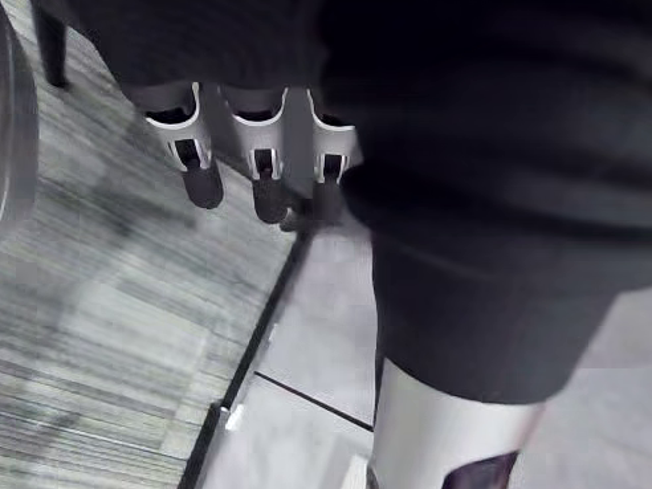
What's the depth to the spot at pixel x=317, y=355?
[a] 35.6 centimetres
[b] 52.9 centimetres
[b]

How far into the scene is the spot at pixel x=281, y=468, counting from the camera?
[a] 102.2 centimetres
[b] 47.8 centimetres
[b]

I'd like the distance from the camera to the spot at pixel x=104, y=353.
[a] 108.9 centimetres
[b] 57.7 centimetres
[b]

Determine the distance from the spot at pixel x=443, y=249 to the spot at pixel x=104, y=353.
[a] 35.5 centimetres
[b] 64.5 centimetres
[b]

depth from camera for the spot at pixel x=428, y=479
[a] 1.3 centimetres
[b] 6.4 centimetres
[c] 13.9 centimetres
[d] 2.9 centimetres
[b]

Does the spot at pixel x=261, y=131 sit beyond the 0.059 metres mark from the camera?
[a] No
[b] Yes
[b]

